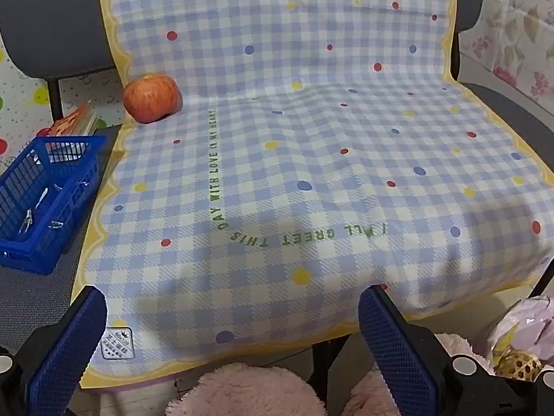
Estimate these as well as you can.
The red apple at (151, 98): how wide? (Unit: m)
It's about 0.083 metres across.
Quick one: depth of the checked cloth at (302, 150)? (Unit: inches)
The checked cloth at (302, 150) sits about 15.4 inches away.
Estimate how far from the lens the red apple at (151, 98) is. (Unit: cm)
Depth: 47.6 centimetres.
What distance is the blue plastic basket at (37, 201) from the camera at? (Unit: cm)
The camera is 38.8 centimetres from the blue plastic basket at (37, 201).
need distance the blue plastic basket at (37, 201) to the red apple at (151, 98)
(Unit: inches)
About 8.2 inches apart.
